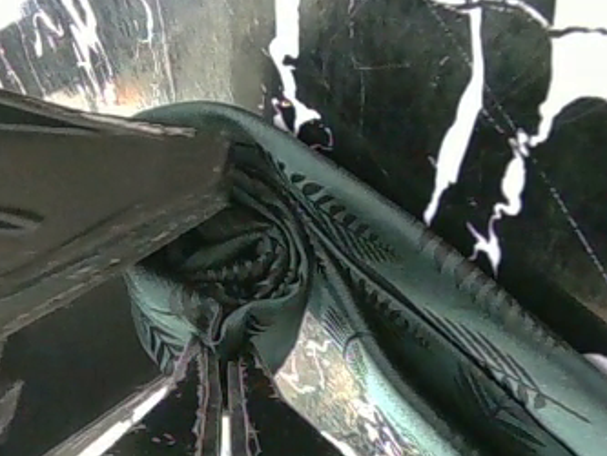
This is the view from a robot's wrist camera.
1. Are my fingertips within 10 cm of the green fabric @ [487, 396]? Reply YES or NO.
YES.
